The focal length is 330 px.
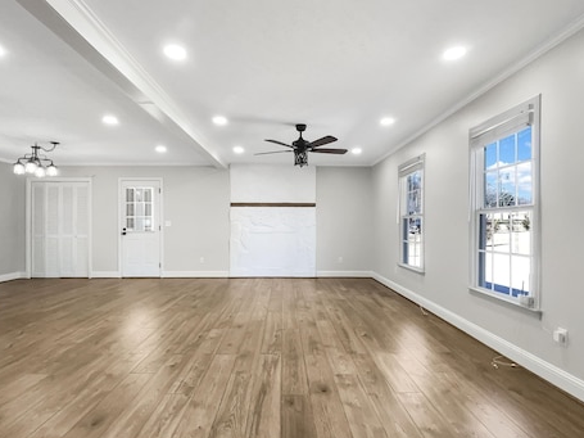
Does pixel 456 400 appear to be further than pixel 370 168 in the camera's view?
No

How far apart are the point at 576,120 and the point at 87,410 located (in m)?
3.75

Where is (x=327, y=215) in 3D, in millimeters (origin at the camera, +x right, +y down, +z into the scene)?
(816, -73, 7608)

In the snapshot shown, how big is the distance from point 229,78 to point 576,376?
11.8ft

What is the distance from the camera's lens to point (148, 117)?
4.18 metres

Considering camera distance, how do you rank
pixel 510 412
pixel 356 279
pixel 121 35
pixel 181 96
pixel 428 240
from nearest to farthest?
pixel 510 412 < pixel 121 35 < pixel 181 96 < pixel 428 240 < pixel 356 279

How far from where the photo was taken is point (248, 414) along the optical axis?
1.99 m

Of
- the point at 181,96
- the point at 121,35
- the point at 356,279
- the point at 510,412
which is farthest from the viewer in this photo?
the point at 356,279

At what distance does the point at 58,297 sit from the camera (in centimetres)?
547

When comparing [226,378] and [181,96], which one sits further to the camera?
[181,96]

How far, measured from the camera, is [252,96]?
3594mm

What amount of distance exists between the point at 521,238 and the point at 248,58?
110 inches

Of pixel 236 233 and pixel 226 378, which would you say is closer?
pixel 226 378

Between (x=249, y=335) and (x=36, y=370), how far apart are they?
70.6 inches

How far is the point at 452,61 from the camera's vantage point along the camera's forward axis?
9.24 feet

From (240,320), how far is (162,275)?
13.6ft

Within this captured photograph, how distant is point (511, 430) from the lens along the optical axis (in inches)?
72.6

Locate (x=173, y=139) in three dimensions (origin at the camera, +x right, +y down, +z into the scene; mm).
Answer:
(-1906, -1273, 5425)

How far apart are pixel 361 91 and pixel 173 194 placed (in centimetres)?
535

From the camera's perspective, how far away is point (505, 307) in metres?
2.97

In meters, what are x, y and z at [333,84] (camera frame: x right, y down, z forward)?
(0.40, -1.30, 3.28)

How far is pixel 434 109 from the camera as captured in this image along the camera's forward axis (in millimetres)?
4040

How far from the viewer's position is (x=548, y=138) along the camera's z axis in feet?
8.41
